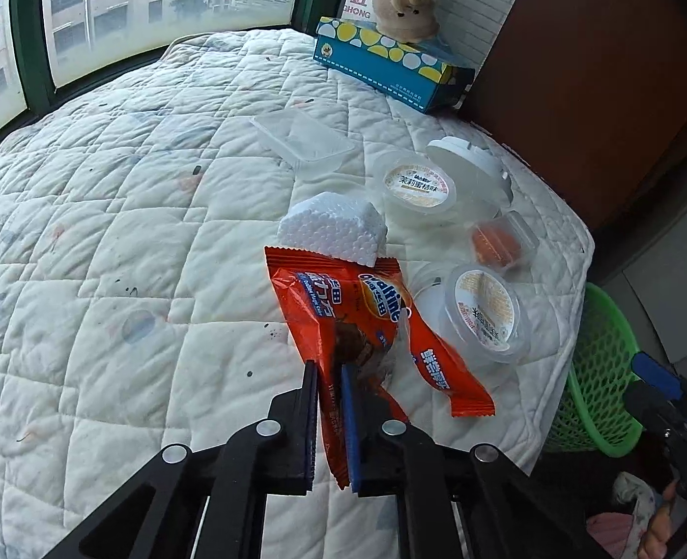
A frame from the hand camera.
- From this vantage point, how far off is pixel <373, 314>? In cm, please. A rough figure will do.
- 15 centimetres
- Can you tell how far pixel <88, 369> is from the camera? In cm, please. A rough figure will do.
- 13 centimetres
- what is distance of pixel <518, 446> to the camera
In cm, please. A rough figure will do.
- 16 centimetres
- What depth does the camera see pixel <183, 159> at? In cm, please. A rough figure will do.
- 23 centimetres
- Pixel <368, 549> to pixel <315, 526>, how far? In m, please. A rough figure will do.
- 0.03 metres
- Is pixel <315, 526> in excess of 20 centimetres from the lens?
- Nope
